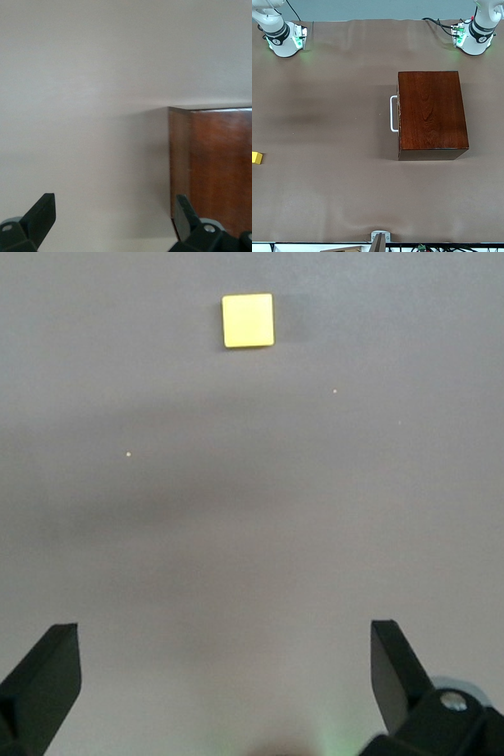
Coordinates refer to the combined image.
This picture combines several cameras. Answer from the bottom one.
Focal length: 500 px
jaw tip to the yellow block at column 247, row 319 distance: 37.8 cm
